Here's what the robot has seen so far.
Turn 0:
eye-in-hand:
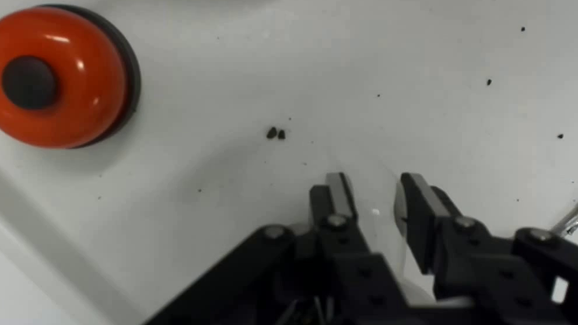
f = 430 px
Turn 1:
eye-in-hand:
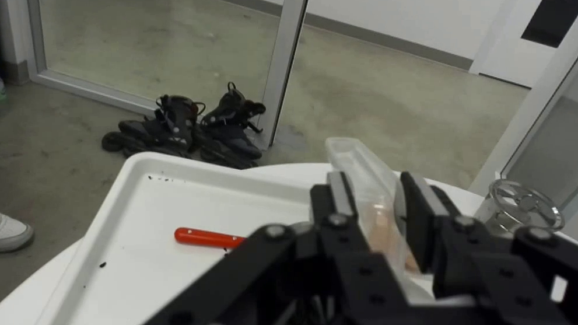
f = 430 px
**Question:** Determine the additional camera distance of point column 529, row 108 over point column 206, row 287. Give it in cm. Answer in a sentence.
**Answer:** It's 138.0 cm farther away.

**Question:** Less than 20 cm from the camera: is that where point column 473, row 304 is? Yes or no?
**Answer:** yes

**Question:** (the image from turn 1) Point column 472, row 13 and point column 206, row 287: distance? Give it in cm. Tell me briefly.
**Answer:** Straight line: 313.5 cm.

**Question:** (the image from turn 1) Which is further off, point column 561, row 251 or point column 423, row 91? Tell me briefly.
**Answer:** Point column 423, row 91, I'd say.

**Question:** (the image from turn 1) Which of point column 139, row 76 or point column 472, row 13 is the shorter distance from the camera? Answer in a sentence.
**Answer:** Point column 139, row 76 sits closer.

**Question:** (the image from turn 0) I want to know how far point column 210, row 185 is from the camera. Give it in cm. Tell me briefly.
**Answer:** Roughly 24.6 cm.

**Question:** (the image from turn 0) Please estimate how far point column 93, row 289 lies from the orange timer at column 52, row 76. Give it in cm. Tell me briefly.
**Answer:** Around 12.3 cm.

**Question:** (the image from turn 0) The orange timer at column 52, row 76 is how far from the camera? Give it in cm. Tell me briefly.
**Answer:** Looks like 18.2 cm.

